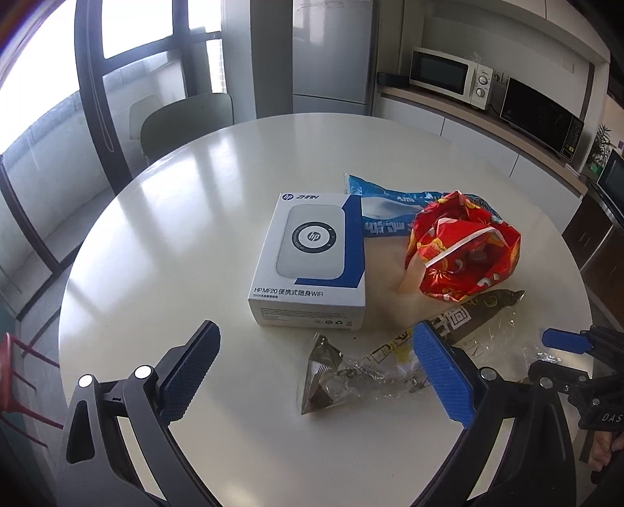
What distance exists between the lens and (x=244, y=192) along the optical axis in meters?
0.288

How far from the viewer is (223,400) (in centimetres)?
12.7

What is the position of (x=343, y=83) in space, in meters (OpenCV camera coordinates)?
(0.133, -0.857, 0.951)

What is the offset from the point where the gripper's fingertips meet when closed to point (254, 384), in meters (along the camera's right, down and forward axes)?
(-0.040, 0.048, 0.007)

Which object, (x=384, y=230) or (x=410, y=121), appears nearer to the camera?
(x=384, y=230)

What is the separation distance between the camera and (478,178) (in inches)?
13.61

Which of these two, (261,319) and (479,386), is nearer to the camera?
(479,386)

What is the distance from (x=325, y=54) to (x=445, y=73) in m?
0.593

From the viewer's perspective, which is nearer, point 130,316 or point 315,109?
point 130,316

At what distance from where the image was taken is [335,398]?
5.13 inches

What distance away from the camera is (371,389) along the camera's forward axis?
0.134 metres

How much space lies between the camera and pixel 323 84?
1.005 m

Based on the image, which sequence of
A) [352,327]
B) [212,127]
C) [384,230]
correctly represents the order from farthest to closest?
1. [212,127]
2. [384,230]
3. [352,327]

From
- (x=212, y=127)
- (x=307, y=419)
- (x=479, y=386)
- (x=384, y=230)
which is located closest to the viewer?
(x=479, y=386)

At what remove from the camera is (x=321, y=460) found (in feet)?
0.338

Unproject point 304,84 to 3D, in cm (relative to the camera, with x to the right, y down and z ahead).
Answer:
(-6.3, -93.9, 105.9)

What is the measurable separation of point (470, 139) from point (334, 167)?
34.45 inches

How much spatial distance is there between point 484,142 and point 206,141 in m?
1.026

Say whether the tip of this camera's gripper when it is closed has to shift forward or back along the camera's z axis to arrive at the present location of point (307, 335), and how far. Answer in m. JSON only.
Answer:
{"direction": "forward", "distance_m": 0.034}

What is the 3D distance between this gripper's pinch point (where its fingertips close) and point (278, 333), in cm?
4.8

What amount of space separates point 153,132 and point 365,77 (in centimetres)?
96.9

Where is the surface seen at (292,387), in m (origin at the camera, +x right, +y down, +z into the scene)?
(-0.015, 0.083, 0.138)

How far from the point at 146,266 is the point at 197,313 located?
0.299 feet

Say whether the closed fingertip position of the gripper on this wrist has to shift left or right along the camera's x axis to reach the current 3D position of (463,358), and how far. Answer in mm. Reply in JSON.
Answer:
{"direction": "right", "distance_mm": 54}

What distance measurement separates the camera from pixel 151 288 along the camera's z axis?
0.184 metres

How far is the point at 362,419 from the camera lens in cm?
12.2

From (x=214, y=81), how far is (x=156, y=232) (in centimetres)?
172.6
